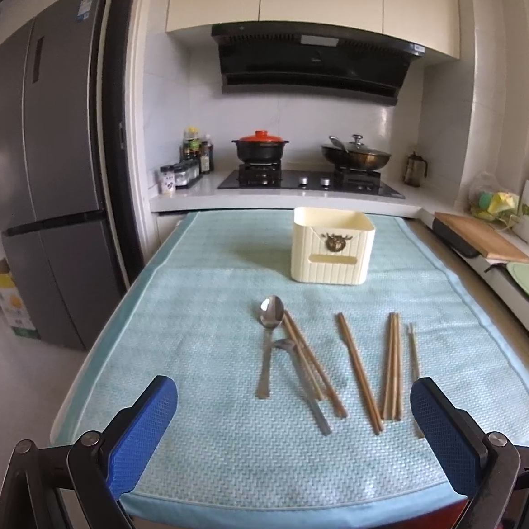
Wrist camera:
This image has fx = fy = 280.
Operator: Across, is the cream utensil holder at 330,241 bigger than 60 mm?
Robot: yes
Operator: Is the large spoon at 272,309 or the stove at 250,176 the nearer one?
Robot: the large spoon
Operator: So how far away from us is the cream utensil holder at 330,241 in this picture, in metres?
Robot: roughly 0.519 m
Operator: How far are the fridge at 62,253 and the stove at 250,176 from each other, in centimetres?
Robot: roughly 91.4 cm
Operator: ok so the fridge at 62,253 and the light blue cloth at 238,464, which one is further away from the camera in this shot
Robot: the fridge
